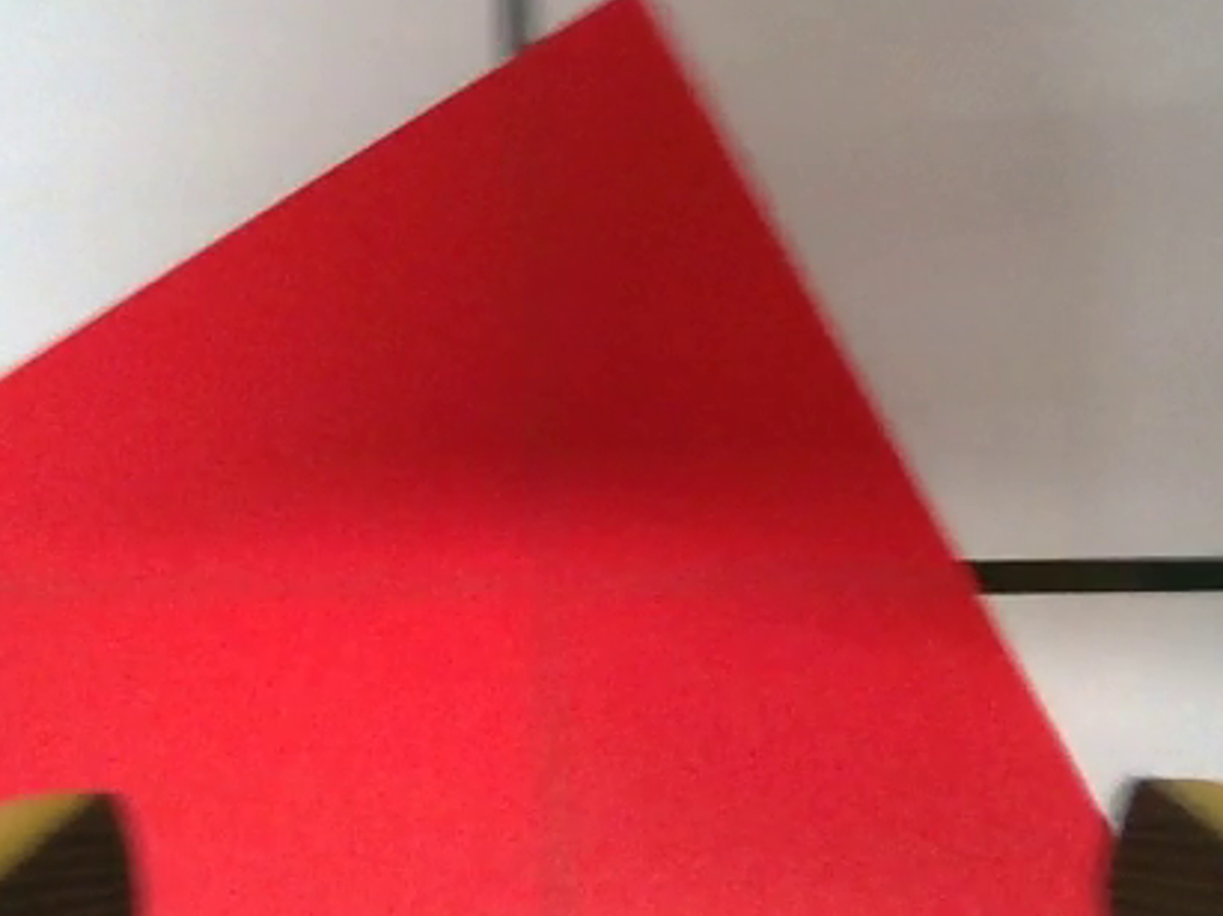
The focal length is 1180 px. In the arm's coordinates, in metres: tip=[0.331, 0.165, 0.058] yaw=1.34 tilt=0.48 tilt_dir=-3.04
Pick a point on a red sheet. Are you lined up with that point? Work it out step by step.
Red sheet: at (480, 572)
Spot straight below the gripper: (685, 695)
Offset right in the picture: about -0.025 m
Offset up in the picture: about 0.015 m
Picture right, in the arm's axes = (cos(yaw), sin(yaw)) = (cos(1.34), sin(1.34)) = (0.229, 0.973)
Picture up, in the arm's axes = (-sin(yaw), cos(yaw)) = (-0.973, 0.229)
Move = offset right * picture right + offset up * picture up = -0.025 * (0.229, 0.973) + 0.015 * (-0.973, 0.229) = (-0.020, -0.021) m
Goal = tip + move = (0.331, 0.165) + (-0.020, -0.021) = (0.311, 0.144) m
Distance to move = sqrt((-0.020)^2 + (-0.021)^2) = 0.029 m
Lined up (within 0.02 m)? 0.029 >= 0.02, so no
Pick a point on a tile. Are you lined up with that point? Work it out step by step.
Tile: at (96, 37)
Spot straight below the gripper: (685, 695)
Offset right in the picture: about -0.073 m
Offset up in the picture: about 0.083 m
Picture right, in the arm's axes = (cos(yaw), sin(yaw)) = (cos(1.34), sin(1.34)) = (0.229, 0.973)
Picture up, in the arm's axes = (-sin(yaw), cos(yaw)) = (-0.973, 0.229)
Move = offset right * picture right + offset up * picture up = -0.073 * (0.229, 0.973) + 0.083 * (-0.973, 0.229) = (-0.097, -0.052) m
Goal = tip + move = (0.331, 0.165) + (-0.097, -0.052) = (0.234, 0.113) m
Distance to move = sqrt((-0.097)^2 + (-0.052)^2) = 0.110 m
Lined up (within 0.02 m)? 0.110 >= 0.02, so no
